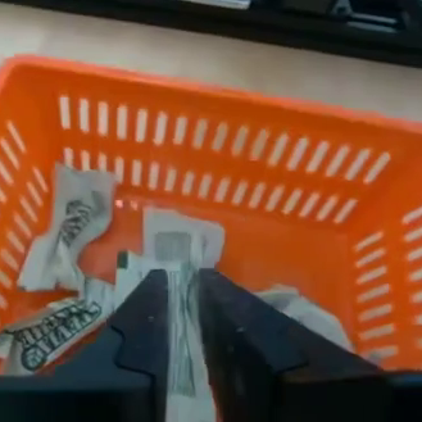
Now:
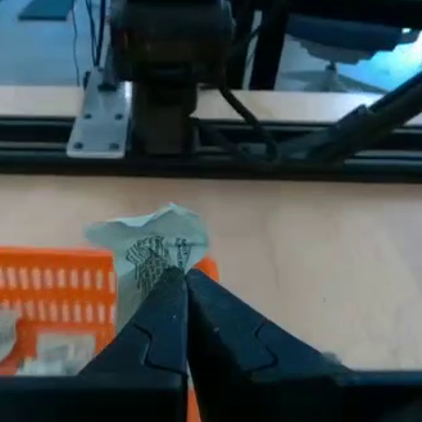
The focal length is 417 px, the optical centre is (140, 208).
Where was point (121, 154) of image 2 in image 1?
[245, 4]
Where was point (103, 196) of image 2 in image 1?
[211, 58]
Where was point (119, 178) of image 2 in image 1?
[231, 41]
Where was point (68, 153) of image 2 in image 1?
out of view
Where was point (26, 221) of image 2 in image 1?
hidden
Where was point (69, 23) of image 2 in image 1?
out of view
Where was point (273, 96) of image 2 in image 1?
out of view
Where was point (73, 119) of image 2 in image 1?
out of view
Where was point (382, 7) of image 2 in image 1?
out of view
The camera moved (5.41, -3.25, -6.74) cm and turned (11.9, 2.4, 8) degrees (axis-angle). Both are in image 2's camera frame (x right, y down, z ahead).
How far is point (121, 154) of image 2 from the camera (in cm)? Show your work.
In image 1: (245, 4)
Lens distortion: small
Without the rotation = (245, 4) rotated by (-11.9, -2.4, -8) degrees = (198, 94)
Disparity in x = 198 - 121 = 77 px
Pixels from centre = 198 - 140 = 58 px
Depth = (focal length * move right - pixels from centre * move ahead) / disparity = (417 * 5.41 - 58 * (-6.74)) / 77 = (2255.97 - (-390.92)) / 77 = 2646.89 / 77 = 34.4 cm
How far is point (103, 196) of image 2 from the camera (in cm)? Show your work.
In image 1: (211, 58)
Lens distortion: small
Without the rotation = (211, 58) rotated by (-11.9, -2.4, -8) degrees = (175, 144)
Disparity in x = 175 - 103 = 72 px
Pixels from centre = 175 - 140 = 35 px
Depth = (focal length * move right - pixels from centre * move ahead) / disparity = (417 * 5.41 - 35 * (-6.74)) / 72 = (2255.97 - (-235.9)) / 72 = 2491.87 / 72 = 34.6 cm
